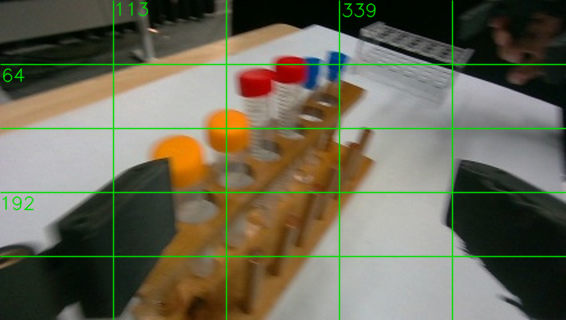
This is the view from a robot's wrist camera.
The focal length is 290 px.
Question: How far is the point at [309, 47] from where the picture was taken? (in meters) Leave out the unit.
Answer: 0.574

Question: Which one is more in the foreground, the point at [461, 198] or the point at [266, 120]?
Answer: point at [461, 198]

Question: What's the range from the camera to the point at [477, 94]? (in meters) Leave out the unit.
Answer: 0.504

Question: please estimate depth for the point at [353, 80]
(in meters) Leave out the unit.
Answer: 0.481

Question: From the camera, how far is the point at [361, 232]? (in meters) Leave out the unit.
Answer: 0.251

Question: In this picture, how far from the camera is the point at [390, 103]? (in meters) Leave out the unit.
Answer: 0.438

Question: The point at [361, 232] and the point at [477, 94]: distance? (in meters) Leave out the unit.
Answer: 0.414

